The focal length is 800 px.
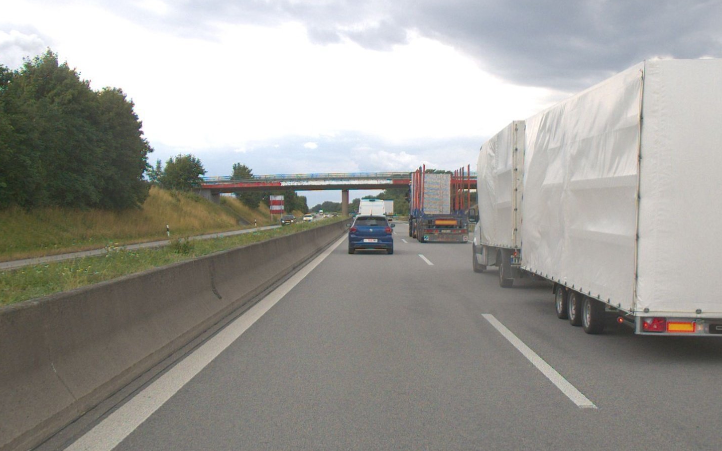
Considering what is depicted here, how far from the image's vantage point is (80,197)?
5786 centimetres

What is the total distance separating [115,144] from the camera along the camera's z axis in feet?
207

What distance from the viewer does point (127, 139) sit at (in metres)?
69.1

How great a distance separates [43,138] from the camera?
5233cm

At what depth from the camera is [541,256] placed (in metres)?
12.5

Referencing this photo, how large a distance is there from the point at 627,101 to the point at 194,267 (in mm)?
5932

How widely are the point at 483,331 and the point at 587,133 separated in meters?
2.81

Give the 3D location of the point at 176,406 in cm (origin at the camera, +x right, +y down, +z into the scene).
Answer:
(-148, 138, 652)

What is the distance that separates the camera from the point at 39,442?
17.6ft

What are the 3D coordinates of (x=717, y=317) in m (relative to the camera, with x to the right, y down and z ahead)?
(3.19, 0.78, 7.09)

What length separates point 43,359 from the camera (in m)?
5.86

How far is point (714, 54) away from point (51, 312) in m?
5.91

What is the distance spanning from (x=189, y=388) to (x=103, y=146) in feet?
188

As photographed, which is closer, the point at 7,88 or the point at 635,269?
the point at 635,269

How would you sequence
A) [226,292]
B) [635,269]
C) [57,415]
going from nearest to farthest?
[57,415]
[635,269]
[226,292]

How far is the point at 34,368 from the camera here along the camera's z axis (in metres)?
5.74

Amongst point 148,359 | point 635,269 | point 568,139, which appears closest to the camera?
point 148,359

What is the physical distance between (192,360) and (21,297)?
6.55 feet

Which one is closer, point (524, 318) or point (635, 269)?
point (635, 269)

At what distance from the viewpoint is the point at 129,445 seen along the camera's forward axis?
17.8 ft

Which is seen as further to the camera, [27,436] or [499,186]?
[499,186]

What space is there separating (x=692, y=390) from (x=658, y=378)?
45 centimetres

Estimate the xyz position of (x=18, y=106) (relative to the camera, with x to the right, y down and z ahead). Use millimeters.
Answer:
(-20070, -6645, 47881)
